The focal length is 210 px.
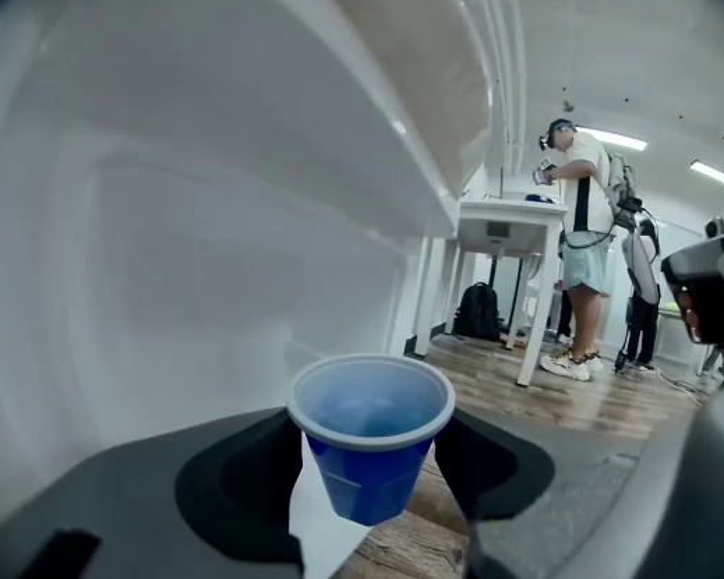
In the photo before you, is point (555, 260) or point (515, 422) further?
point (555, 260)

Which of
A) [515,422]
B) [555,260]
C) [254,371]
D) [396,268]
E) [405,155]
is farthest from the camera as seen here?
[555,260]

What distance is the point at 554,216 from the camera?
0.656 m

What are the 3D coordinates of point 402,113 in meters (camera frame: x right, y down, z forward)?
(0.015, -0.070, 0.070)

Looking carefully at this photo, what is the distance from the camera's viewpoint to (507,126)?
2.121 metres

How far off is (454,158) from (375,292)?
145mm

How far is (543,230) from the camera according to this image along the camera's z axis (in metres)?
0.745

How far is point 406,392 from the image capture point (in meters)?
0.090

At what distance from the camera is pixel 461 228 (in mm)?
1045

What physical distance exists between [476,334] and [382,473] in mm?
1824

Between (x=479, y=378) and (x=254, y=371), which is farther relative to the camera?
(x=479, y=378)

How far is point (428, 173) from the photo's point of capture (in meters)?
0.105

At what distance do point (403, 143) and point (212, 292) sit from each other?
0.747 feet

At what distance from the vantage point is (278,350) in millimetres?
283

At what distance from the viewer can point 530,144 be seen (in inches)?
109.78

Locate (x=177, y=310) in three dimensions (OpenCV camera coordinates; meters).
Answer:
(-0.185, 0.020, 0.174)

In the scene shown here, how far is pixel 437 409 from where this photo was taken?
75mm

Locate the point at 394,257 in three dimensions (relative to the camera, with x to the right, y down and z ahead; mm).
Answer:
(32, -33, 210)

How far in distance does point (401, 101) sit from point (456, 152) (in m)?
0.062

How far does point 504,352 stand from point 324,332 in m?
1.424

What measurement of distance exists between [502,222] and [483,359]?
2.407ft

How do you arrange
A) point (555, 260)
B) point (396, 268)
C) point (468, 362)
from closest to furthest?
point (396, 268), point (555, 260), point (468, 362)
